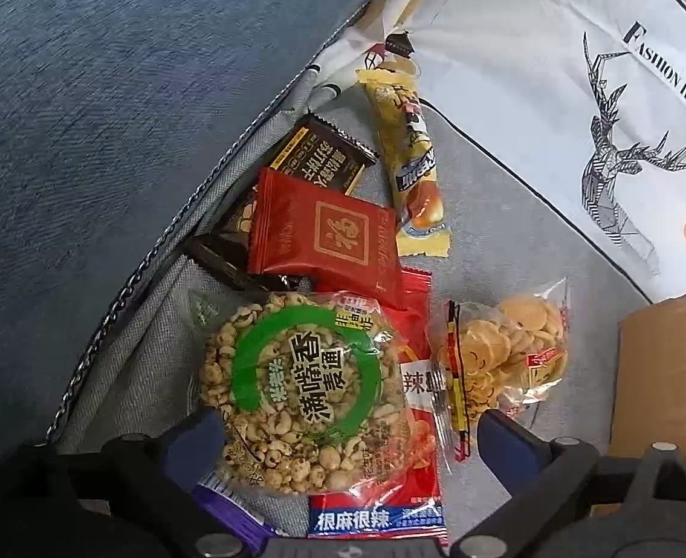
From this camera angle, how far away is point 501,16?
1.140ft

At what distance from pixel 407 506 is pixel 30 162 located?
191 millimetres

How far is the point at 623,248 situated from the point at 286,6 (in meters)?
0.348

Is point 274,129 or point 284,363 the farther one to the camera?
point 274,129

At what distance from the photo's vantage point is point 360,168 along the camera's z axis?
25.1 cm

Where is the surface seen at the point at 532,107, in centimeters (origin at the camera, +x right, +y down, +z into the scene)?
(17.2, -15.9, 36.7)

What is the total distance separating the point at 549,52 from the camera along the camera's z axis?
35.0 cm

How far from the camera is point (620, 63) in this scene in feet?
1.116

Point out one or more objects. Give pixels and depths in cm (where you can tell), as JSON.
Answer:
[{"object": "round puffed-grain pack", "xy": [302, 391], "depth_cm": 16.5}, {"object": "red spicy packet", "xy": [413, 448]}]

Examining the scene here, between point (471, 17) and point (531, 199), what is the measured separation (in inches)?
7.39

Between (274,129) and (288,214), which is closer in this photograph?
(288,214)

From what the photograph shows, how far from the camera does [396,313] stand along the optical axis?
21.7cm

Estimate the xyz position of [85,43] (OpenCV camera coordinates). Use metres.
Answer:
(-0.054, -0.050, 0.074)

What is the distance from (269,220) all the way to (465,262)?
0.410ft

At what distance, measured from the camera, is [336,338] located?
0.175 m

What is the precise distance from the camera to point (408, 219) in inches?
9.63

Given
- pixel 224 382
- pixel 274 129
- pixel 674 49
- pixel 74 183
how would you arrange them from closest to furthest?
pixel 74 183 < pixel 224 382 < pixel 274 129 < pixel 674 49

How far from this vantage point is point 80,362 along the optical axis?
134mm
